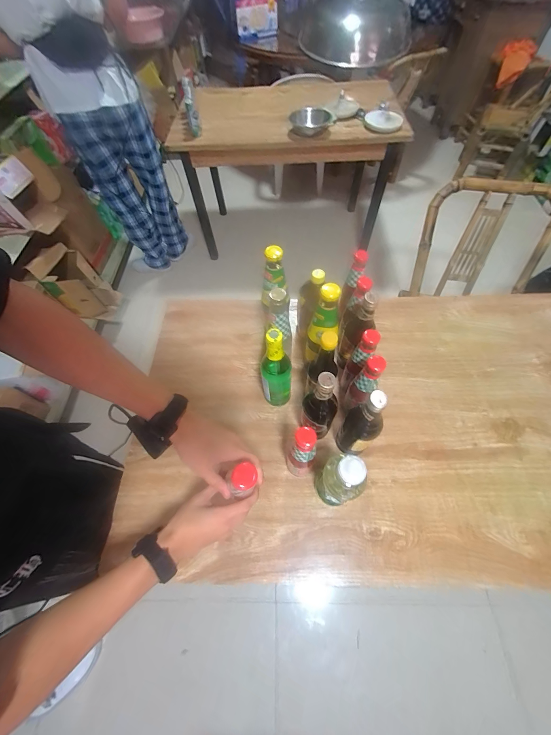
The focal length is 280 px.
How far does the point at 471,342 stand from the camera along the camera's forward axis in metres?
0.758

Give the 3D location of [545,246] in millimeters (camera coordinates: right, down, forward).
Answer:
(970, -435, 1019)

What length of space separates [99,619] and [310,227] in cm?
242.7

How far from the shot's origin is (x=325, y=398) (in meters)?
0.487

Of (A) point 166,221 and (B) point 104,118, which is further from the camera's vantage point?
(A) point 166,221

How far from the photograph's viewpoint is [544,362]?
0.716 m

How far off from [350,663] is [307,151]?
2182mm

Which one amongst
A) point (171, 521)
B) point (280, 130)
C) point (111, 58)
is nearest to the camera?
point (171, 521)

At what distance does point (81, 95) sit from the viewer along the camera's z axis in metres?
1.063

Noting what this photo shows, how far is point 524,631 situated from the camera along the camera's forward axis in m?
1.134

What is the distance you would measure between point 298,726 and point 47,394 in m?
1.474

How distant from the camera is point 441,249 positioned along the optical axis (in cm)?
186.5

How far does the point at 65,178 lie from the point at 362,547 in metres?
1.956

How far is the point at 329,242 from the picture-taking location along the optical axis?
2211mm

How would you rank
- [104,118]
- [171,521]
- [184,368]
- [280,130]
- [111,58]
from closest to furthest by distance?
[171,521] < [184,368] < [111,58] < [104,118] < [280,130]

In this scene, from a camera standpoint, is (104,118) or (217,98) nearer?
(104,118)

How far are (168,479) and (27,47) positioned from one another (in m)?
1.536

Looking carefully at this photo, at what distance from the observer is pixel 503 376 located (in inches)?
27.76

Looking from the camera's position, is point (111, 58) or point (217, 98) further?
point (217, 98)

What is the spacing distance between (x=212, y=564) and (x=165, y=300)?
5.256 feet

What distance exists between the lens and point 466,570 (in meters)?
0.517

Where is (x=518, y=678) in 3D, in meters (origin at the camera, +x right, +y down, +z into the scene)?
(0.898, 1.147, 1.047)

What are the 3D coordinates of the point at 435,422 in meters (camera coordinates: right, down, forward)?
(0.373, 0.127, 0.659)
